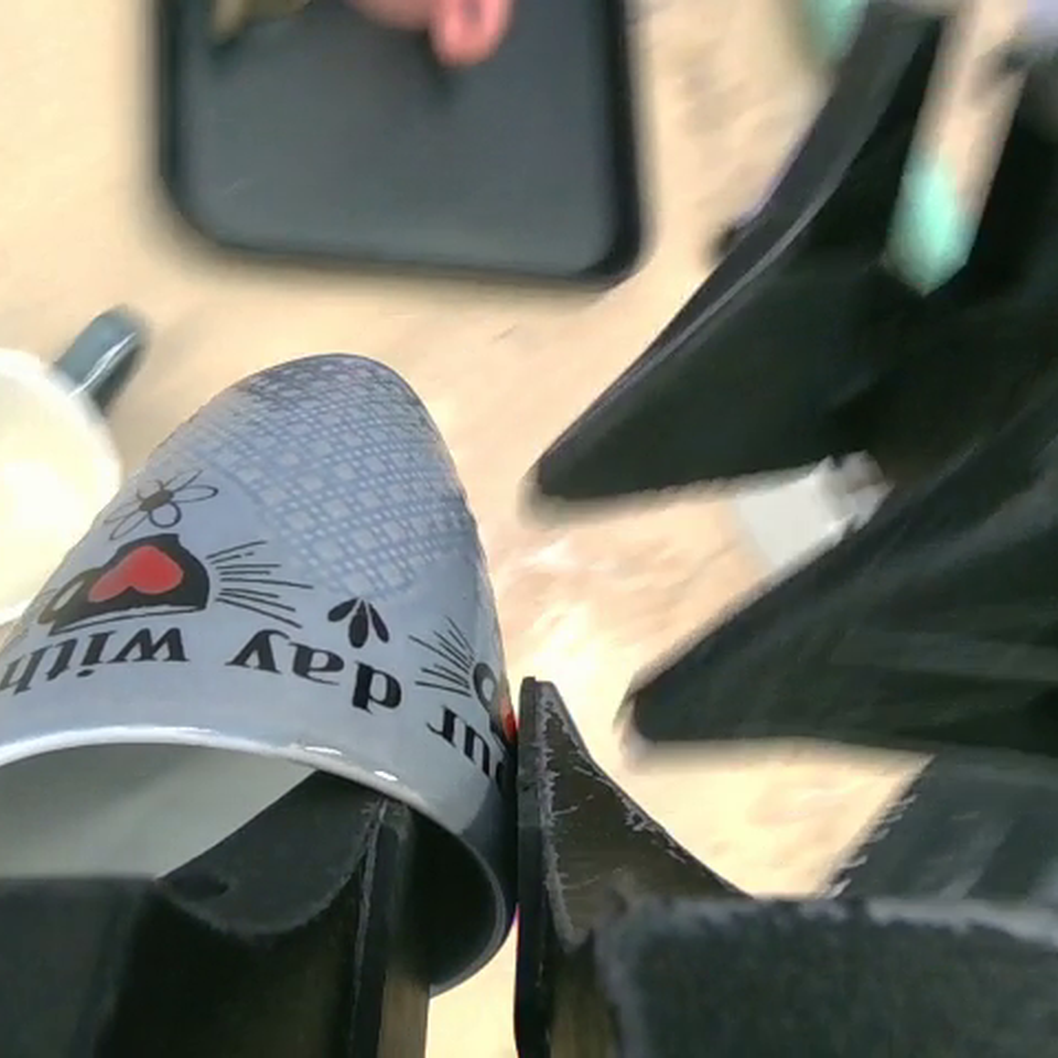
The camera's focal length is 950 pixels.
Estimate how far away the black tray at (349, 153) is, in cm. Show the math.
Actual span ≈ 23.8 cm
Opposite edges: (162, 143), (633, 143)
Span in pixels = 633 − 162 = 471 px
Depth = focal length × actual span ÷ span in pixels = 950 × 23.8 ÷ 471 = 48.0 cm
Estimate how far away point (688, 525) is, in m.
0.509
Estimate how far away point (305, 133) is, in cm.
44.4
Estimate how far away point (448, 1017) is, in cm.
10.2
